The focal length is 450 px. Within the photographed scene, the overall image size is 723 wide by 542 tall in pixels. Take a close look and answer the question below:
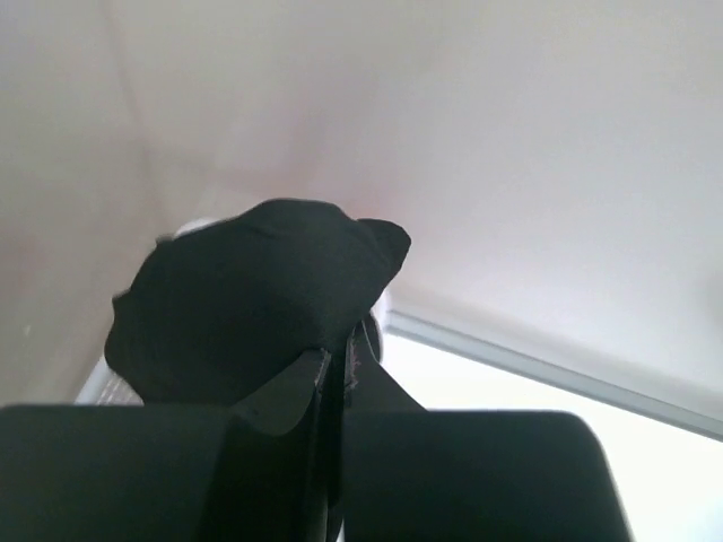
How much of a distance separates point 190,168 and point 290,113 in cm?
16.7

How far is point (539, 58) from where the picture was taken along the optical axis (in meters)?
0.28

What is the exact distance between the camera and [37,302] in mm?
367

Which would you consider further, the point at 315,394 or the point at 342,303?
the point at 342,303

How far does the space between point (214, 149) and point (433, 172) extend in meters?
0.22

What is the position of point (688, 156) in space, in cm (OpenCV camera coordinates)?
(22.9, -8.3, 30.8)

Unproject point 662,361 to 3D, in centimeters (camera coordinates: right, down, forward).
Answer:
(40.2, 11.6, 58.7)

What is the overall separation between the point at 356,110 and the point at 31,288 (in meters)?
0.30

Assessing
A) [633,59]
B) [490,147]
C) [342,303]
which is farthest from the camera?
[490,147]

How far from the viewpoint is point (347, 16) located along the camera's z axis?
0.936 feet

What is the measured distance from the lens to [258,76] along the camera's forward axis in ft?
1.14

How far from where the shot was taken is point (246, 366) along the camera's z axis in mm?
137

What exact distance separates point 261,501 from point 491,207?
15.55 inches

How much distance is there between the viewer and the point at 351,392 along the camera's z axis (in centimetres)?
8.6

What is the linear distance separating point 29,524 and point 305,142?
1.294 ft

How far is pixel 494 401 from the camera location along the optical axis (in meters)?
0.62

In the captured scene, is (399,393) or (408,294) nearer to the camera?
(399,393)

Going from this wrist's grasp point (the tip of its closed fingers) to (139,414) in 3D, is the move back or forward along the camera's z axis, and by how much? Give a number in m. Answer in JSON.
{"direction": "back", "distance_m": 0.116}

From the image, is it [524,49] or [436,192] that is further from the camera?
[436,192]

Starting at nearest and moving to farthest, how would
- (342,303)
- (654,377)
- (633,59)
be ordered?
(342,303)
(633,59)
(654,377)

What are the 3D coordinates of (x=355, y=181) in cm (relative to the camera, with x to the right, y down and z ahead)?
(-0.6, -9.0, 42.7)

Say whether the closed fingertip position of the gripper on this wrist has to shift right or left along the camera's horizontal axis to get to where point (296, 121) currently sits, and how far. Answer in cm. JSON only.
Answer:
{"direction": "left", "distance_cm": 4.9}

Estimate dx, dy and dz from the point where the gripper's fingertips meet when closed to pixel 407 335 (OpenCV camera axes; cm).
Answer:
(7.1, 7.0, 48.5)

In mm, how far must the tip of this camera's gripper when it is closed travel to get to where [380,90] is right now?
238

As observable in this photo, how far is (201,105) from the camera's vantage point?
15.40 inches

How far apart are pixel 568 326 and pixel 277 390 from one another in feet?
1.84

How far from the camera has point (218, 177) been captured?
0.48 m
